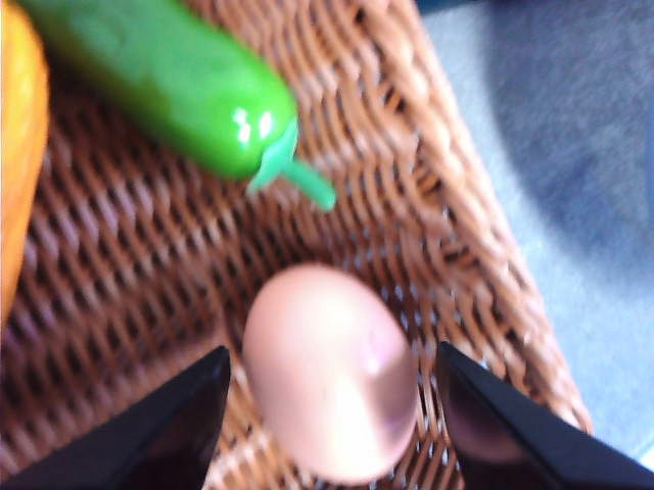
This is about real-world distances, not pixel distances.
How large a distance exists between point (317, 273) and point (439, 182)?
0.135 feet

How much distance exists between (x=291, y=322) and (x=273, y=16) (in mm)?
81

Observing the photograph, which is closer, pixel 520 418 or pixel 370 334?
pixel 520 418

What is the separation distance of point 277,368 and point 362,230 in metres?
0.046

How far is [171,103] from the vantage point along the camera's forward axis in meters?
0.111

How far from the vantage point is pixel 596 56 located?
22.0 cm

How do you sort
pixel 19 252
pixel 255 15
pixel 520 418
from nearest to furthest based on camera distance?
pixel 520 418
pixel 19 252
pixel 255 15

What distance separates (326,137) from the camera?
0.130 m

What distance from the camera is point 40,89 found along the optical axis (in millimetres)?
104

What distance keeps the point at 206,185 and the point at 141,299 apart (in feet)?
0.128

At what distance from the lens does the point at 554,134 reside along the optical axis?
20.9 centimetres

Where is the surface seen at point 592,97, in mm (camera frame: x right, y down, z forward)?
(118, -69, 218)

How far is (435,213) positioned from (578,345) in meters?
0.134

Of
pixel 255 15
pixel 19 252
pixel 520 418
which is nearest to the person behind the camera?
pixel 520 418

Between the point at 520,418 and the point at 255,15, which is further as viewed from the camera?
the point at 255,15

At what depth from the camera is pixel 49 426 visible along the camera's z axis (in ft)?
0.414

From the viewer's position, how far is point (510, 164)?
0.656 ft

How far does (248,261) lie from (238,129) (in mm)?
49

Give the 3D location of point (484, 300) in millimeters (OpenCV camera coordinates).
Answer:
(39, 15, 125)

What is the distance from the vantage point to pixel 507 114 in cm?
20.0

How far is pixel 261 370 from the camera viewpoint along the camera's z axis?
123 millimetres

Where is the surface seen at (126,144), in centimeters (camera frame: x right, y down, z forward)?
(-6.2, -2.9, 13.5)

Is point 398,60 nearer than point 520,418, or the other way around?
point 520,418
